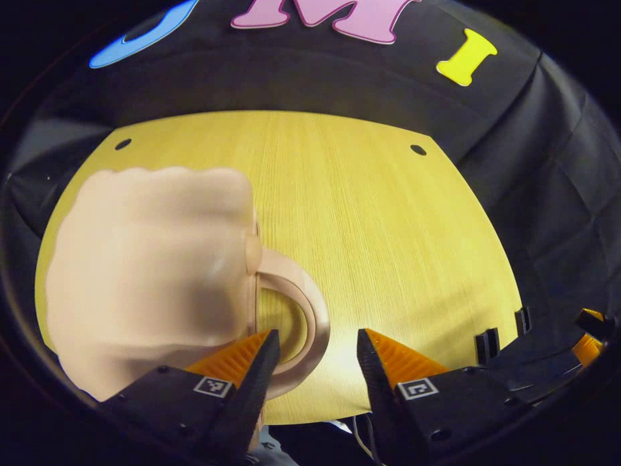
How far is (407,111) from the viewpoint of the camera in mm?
464

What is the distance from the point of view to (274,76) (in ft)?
1.234

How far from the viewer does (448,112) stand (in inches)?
15.66

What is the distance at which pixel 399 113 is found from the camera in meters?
0.480

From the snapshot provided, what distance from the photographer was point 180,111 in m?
0.418

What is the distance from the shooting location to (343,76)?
37.7 centimetres

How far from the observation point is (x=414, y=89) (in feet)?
1.256

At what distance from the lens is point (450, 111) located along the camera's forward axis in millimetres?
391

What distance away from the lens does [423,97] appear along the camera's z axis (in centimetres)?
39.3
